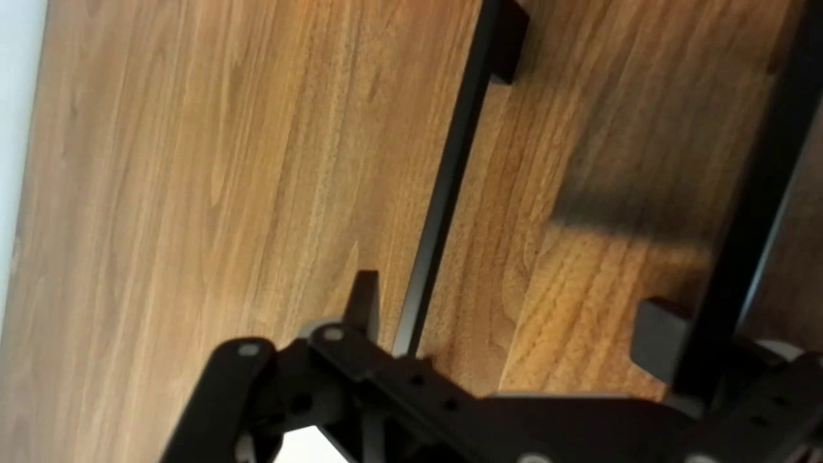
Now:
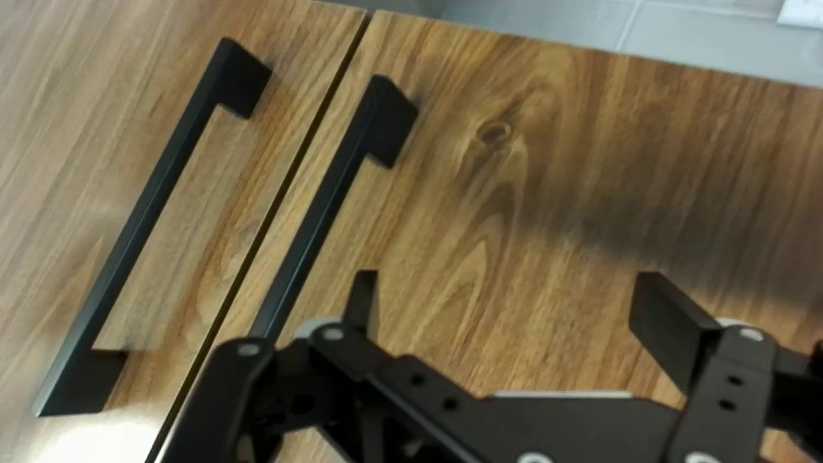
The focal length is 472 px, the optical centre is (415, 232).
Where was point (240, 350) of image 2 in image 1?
on the gripper
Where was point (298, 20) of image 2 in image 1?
out of view
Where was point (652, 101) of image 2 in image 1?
out of view
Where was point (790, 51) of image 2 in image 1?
out of view
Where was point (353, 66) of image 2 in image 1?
out of view
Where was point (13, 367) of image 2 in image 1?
hidden
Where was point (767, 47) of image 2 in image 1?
out of view
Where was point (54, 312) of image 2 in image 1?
hidden
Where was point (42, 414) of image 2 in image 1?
hidden
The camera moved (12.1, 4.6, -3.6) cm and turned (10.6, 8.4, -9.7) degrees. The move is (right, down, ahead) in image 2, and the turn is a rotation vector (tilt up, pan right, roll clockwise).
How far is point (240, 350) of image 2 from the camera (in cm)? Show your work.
Match in image 1: it moves with the camera, so can't triangulate
Estimated depth ≈ 10.2 cm
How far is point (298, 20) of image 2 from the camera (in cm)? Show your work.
Match in image 1: out of view, so can't triangulate
Estimated depth ≈ 29.7 cm
